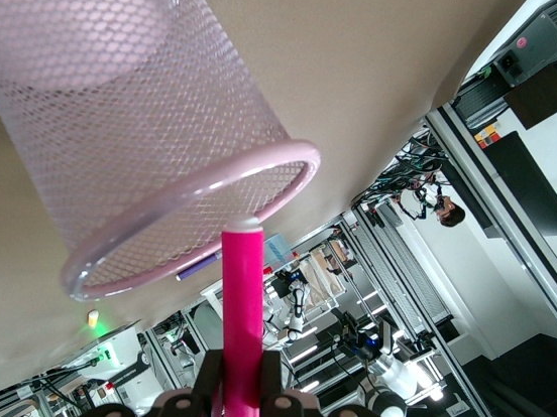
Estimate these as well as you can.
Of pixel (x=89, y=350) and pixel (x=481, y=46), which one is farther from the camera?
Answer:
Pixel (x=89, y=350), it's more distant.
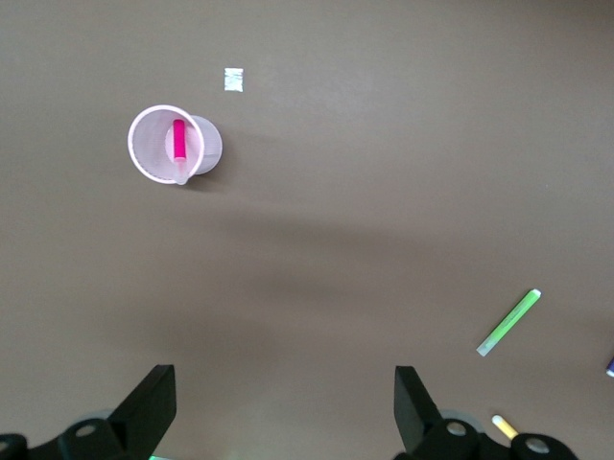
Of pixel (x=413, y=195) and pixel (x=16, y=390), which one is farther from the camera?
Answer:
Pixel (x=16, y=390), it's more distant.
